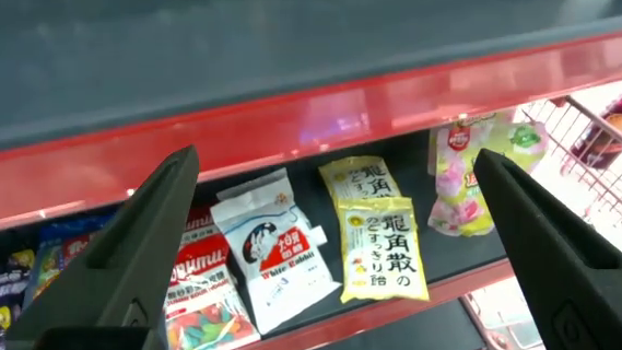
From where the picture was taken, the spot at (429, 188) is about 692 mm away.
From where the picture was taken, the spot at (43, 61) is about 246 mm away.
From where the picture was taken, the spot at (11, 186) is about 189 mm away.
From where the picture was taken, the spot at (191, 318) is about 509 mm away.
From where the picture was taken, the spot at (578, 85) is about 272 mm away.
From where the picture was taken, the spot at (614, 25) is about 266 mm away.
